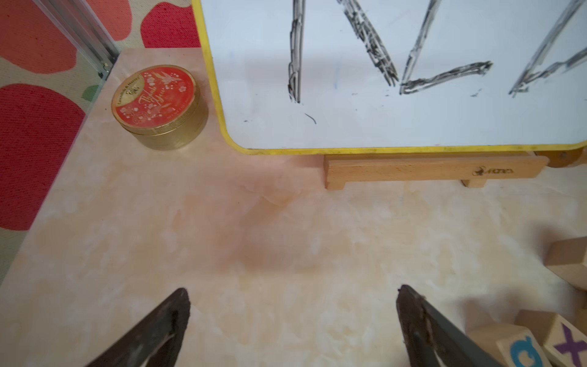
(1) Tell me the distance from the camera to the whiteboard at (381,120). Tell me briefly.
Solution: The whiteboard at (381,120) sits 176 mm from the camera.
(2) What's the distance to the low wooden stand at (434,169) from the camera position? Answer in a sentence.
Solution: The scene depth at the low wooden stand at (434,169) is 180 mm.
(3) What's the spatial distance between the point at (363,326) and the low wooden stand at (434,169)? Answer in a sentence.
Solution: The vector from the point at (363,326) to the low wooden stand at (434,169) has a length of 143 mm.
(4) Compute the norm of the vector from the point at (367,22) to the whiteboard at (381,120). Answer in a sentence.
Solution: From the point at (367,22) to the whiteboard at (381,120) it is 69 mm.
(5) I want to know how far the point at (385,52) is from the round red-and-gold tin at (157,105). Answer in a sentence.
Solution: The distance of the point at (385,52) from the round red-and-gold tin at (157,105) is about 240 mm.
